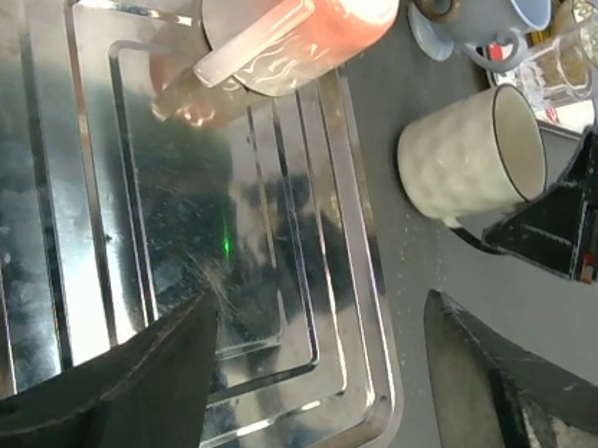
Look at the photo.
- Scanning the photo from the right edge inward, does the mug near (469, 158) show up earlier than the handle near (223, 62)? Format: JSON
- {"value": "yes"}
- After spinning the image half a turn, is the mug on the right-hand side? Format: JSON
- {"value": "no"}
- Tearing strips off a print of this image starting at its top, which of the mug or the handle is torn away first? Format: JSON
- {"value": "the handle"}
